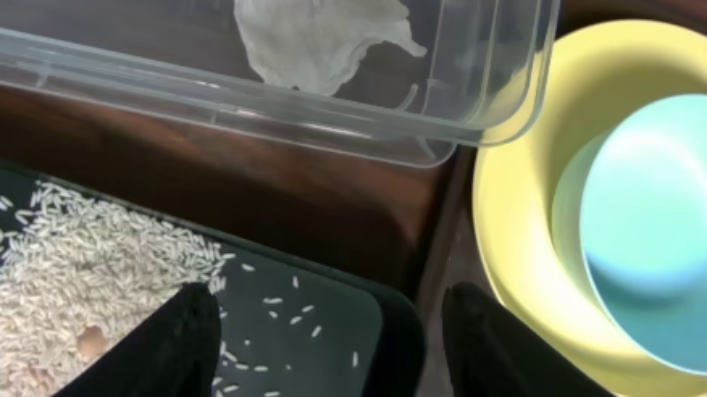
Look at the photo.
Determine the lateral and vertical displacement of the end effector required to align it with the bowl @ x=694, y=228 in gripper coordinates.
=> You'd move 0.194 m to the right and 0.096 m down.
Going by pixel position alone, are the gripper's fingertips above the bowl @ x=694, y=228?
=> No.
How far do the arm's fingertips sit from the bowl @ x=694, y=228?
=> 0.264 m from the fingertips.
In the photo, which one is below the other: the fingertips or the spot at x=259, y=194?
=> The fingertips appear below the spot at x=259, y=194 in the photo.
